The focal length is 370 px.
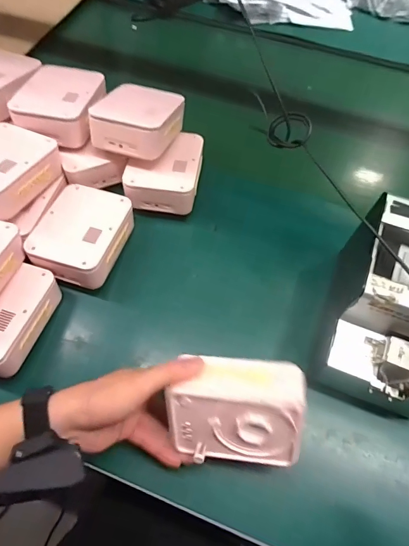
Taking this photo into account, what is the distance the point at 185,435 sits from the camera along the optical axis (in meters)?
0.367

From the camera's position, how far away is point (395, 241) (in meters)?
0.378

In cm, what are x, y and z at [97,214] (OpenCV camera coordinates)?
(-14.0, -7.6, 48.1)

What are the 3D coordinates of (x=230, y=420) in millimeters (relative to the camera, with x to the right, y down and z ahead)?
(24, 137, 348)

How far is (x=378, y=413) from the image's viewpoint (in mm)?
437

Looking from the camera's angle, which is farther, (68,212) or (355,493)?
(68,212)

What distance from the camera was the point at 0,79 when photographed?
19.76 inches

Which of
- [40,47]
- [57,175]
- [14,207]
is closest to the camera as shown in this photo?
[14,207]

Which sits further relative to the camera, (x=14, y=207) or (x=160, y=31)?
(x=160, y=31)

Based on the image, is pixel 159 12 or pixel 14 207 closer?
pixel 14 207

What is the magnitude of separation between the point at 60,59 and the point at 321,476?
0.880 metres

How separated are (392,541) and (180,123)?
58.0 cm

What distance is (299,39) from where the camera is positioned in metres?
0.808

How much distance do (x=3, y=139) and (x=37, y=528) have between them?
706mm

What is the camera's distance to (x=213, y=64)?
855 mm

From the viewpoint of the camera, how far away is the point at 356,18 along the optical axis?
32.06 inches

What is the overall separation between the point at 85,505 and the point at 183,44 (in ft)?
2.957

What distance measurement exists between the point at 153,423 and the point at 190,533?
178 mm

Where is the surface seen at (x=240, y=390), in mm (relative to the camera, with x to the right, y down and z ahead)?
(33, 107, 339)

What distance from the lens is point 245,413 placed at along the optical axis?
0.342m

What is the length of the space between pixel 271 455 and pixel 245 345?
0.537ft

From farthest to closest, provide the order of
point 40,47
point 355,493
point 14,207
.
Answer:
point 40,47 → point 14,207 → point 355,493

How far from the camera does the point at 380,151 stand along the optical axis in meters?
1.289
